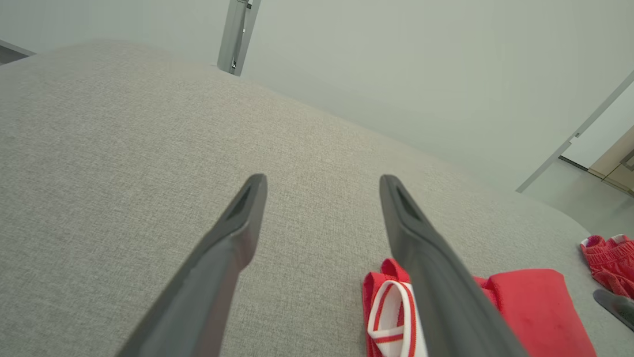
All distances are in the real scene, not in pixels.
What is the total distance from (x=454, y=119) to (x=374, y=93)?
0.234 m

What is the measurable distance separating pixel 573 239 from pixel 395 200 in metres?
0.565

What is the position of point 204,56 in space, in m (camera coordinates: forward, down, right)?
(0.681, -0.306, -0.280)

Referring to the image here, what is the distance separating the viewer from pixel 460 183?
44.4 centimetres

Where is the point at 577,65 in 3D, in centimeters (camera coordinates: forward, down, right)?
(65.0, -27.4, 63.5)

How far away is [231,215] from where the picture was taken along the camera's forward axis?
0.085 m

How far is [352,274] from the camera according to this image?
0.232m

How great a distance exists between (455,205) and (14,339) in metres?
0.423

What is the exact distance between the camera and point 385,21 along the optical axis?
0.636 m

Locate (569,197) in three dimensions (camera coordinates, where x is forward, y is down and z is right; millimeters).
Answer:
(2034, 142, 1872)

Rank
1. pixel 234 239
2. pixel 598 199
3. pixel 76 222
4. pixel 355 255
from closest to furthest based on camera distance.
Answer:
pixel 234 239, pixel 76 222, pixel 355 255, pixel 598 199

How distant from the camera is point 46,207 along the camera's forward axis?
18.1 centimetres

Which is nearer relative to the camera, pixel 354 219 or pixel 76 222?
pixel 76 222

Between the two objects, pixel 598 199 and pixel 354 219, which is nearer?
pixel 354 219

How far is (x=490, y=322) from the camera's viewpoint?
2.27 inches

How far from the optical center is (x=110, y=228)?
0.614 feet

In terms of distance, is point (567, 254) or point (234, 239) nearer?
point (234, 239)

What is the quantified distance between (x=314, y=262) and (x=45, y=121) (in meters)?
0.261

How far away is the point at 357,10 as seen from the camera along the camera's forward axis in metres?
0.625

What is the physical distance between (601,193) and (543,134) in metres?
2.498

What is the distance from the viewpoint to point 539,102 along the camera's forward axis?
2.339ft

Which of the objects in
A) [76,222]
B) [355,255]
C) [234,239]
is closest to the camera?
[234,239]

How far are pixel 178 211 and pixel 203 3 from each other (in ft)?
1.984
